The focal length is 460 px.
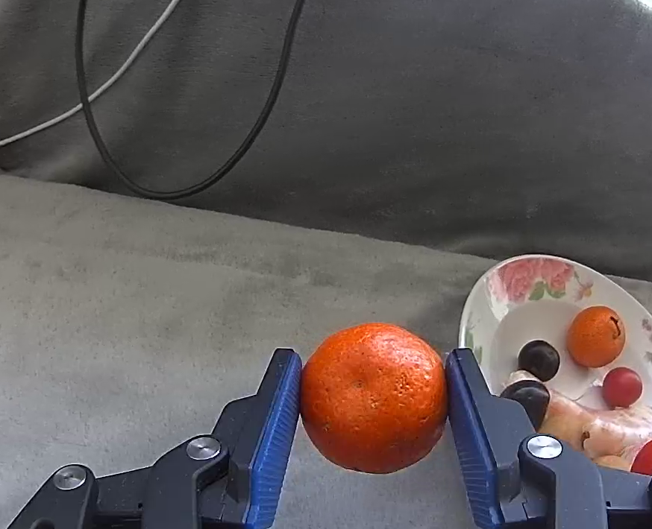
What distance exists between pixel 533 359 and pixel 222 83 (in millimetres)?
216

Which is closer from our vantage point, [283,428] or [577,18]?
[283,428]

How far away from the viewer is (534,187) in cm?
28.0

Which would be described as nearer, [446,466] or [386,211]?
[446,466]

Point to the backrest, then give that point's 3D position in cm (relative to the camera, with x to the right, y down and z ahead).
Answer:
[458, 61], at (6.6, -10.4, 21.2)

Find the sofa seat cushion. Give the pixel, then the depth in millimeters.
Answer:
(47, 284), 190 millimeters

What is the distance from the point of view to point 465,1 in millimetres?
186

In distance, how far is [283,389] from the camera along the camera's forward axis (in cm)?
10.5

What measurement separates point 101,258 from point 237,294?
72 mm

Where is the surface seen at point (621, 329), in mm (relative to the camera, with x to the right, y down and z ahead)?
(171, 40, 225)

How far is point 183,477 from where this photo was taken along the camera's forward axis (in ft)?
0.243

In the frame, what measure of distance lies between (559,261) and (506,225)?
57 millimetres

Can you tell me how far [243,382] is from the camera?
19.2 centimetres

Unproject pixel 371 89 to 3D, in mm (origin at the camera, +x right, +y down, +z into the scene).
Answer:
(22, -91, 224)

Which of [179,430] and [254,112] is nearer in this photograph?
[179,430]

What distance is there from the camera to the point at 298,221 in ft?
0.944

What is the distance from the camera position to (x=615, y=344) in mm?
224

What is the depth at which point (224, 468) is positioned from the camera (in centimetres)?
8.1
